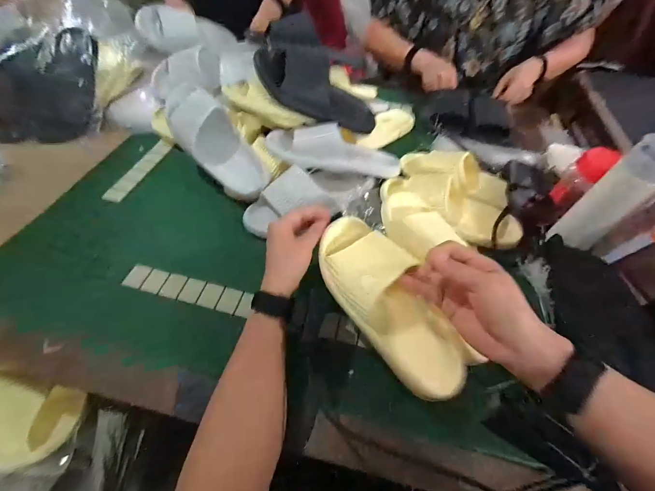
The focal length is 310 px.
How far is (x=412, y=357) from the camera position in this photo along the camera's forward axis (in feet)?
1.232

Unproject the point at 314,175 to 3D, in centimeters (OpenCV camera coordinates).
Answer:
(-2.4, -13.2, 58.4)

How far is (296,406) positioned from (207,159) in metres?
0.440

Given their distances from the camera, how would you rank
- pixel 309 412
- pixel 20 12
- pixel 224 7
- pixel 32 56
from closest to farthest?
pixel 309 412 → pixel 32 56 → pixel 20 12 → pixel 224 7

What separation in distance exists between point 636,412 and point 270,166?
22.59 inches

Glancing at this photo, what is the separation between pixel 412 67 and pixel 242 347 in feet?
2.783

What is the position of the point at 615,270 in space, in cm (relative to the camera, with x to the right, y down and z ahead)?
(44.1, 3.9, 47.1)

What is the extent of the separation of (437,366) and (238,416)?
0.239 metres

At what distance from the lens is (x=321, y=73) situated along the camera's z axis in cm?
59.9

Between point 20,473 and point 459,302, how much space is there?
1.872ft

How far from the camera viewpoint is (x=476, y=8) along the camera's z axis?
785 millimetres

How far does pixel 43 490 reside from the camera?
390 millimetres

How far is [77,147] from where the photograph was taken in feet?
2.245

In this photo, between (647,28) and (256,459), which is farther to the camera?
(647,28)

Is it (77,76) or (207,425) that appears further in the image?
(77,76)

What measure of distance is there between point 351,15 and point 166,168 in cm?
170.9

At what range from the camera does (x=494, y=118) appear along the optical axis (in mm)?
768

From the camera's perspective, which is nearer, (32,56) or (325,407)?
(325,407)

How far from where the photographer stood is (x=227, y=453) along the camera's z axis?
1.072 feet

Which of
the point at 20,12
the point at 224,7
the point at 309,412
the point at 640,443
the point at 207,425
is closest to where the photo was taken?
the point at 640,443

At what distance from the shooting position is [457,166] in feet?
1.914

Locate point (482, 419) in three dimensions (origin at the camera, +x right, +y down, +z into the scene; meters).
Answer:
(0.190, 0.213, 0.377)

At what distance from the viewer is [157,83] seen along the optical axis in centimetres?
63.4
